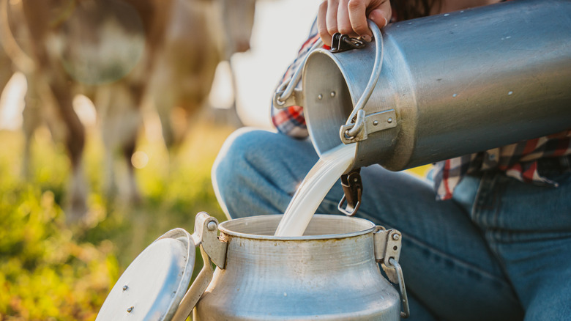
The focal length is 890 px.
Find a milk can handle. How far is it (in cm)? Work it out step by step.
Location: (361, 103)
Endpoints: (345, 140), (380, 30)
Apparent size = sqrt((380 - 345)^2 + (140 - 30)^2) = 115 px
Physical size ≈ 12.6 cm
Distance from the camera = focal length * physical size / apparent size = 890 * 12.6 / 115 = 97.5 cm
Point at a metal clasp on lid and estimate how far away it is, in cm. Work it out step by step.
Location: (391, 261)
Endpoints: (381, 226), (407, 316)
Apparent size = sqrt((407 - 381)^2 + (316 - 226)^2) = 94 px
Physical size ≈ 10.7 cm
Distance from the camera = focal length * physical size / apparent size = 890 * 10.7 / 94 = 101.3 cm
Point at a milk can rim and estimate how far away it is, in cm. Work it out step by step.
Location: (299, 237)
Endpoints: (218, 229), (375, 227)
Apparent size = sqrt((375 - 218)^2 + (229 - 227)^2) = 157 px
Physical size ≈ 17.6 cm
Distance from the camera = focal length * physical size / apparent size = 890 * 17.6 / 157 = 99.8 cm
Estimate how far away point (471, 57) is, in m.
1.048
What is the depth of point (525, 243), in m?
1.187
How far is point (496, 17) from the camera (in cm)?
108.4
